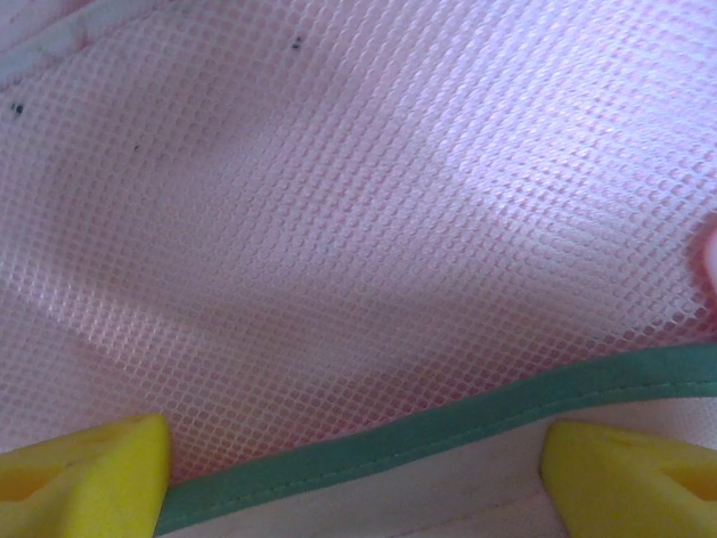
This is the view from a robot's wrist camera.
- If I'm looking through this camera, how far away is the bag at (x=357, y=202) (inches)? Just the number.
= 3.4
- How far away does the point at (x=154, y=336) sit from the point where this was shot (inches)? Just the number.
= 3.7
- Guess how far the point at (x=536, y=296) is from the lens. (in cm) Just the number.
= 8.9
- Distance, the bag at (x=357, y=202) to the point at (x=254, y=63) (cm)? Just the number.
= 3.0
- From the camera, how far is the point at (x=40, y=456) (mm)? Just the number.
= 71
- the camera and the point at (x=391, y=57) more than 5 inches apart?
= no
